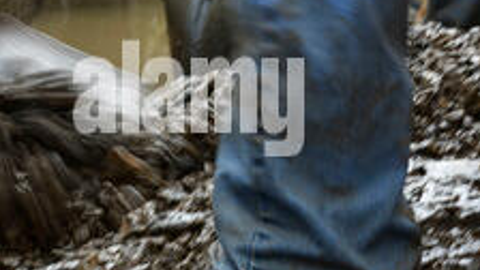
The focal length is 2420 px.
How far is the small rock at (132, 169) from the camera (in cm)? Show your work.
Edge pixels: (108, 152), (161, 186)
True size: about 7.0 cm
Size in pixels = sqrt((161 - 108)^2 + (186 - 152)^2) = 63 px
Distance from the camera = focal length * true size / size in pixels = 2420 * 7.0 / 63 = 268.9 cm
